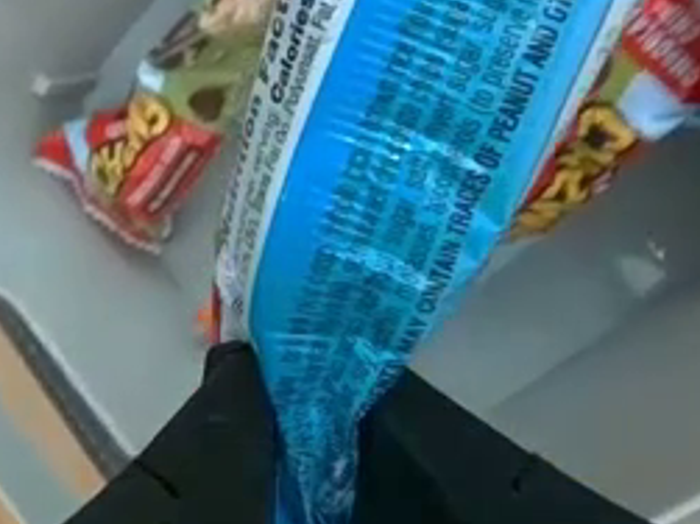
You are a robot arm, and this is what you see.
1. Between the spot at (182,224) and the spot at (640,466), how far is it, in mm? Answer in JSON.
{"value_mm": 122}
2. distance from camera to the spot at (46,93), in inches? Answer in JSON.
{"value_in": 7.8}
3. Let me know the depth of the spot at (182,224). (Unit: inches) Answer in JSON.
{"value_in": 8.5}
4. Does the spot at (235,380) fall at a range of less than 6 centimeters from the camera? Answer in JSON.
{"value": false}
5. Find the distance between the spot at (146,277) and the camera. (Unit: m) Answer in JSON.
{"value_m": 0.213}
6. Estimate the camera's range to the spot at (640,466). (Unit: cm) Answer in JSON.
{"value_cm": 13.0}
